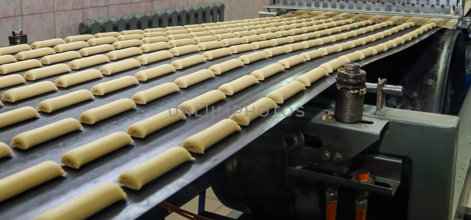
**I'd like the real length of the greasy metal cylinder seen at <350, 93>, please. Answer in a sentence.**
The physical length of the greasy metal cylinder seen at <350, 93> comes to roughly 3 in.

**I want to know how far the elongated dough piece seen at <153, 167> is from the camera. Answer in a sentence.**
Judging by eye, the elongated dough piece seen at <153, 167> is 27 in from the camera.

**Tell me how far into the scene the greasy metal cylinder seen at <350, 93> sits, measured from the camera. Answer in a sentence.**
From the lens, the greasy metal cylinder seen at <350, 93> is about 36 in away.

